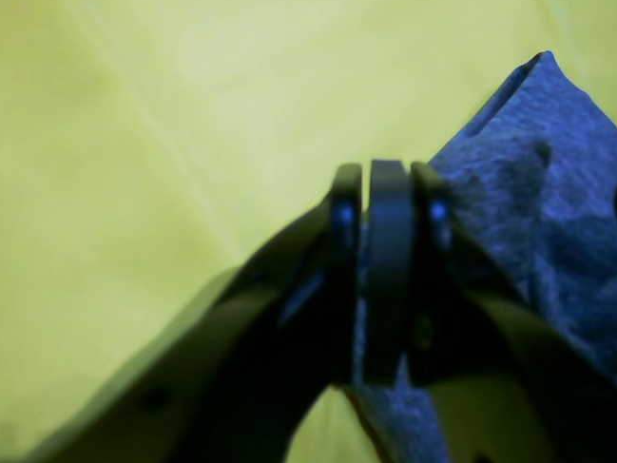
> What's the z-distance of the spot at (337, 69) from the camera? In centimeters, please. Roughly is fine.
about 21 cm
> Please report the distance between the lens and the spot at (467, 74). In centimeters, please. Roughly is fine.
about 24 cm
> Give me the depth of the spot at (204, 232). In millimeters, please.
about 179 mm
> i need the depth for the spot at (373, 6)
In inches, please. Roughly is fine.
about 9 in
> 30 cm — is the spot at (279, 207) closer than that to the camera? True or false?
true
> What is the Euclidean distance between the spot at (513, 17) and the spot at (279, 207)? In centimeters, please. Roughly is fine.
about 18 cm
